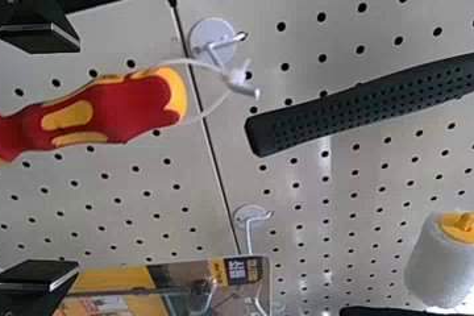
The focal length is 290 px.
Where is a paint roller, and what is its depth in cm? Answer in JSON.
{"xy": [449, 267], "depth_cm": 19.7}
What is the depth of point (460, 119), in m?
0.26
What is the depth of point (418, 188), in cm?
29.5
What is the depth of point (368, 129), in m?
0.25
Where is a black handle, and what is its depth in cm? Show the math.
Location: (365, 99)
Opposite edges: (367, 81), (379, 120)
Apparent span = √((379 − 367)² + (120 − 81)²) = 41 px
True span ≈ 2.2 cm
Distance from the camera = focal length × true span / apparent span = 290 × 2.2 / 41 = 15.6 cm
